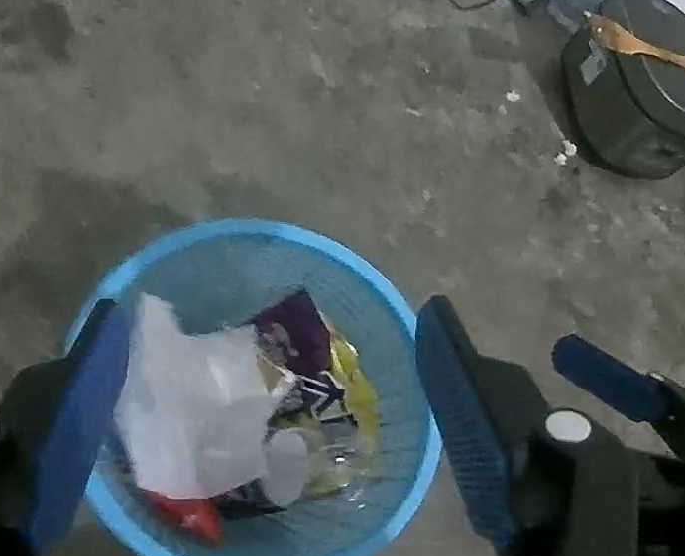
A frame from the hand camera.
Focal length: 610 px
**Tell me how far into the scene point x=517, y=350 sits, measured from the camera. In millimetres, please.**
774

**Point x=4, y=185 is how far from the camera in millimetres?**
598

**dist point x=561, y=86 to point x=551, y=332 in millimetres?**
477

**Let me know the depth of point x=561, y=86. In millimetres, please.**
1011

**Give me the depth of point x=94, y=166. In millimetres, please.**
648

